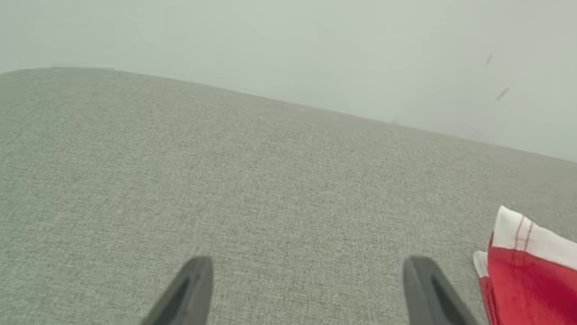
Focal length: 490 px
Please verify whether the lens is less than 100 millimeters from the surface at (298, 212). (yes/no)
No.
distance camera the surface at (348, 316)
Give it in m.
0.208 meters.
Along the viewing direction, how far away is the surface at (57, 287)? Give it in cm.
20.3 centimeters.
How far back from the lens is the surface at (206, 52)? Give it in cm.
58.2 centimeters.
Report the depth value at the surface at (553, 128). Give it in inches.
23.1 inches.
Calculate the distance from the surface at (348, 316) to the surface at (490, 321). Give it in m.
0.067 meters.
